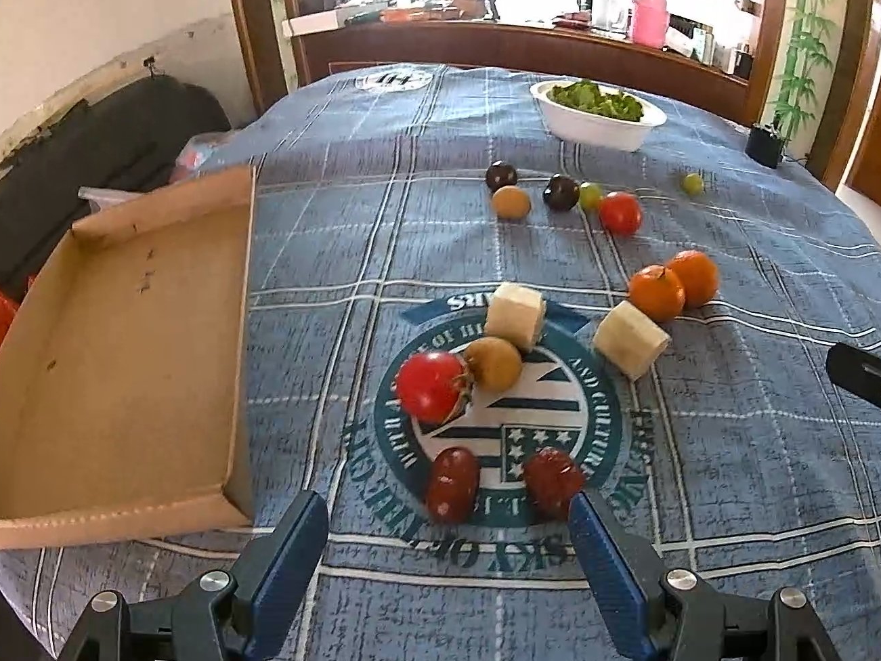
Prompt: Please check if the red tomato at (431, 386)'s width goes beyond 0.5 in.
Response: yes

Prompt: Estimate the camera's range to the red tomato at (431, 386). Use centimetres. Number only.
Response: 17.6

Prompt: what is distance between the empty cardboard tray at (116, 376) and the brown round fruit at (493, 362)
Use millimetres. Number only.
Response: 228

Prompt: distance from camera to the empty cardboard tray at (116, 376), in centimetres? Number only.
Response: 20.1

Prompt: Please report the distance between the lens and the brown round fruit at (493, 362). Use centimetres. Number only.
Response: 18.9

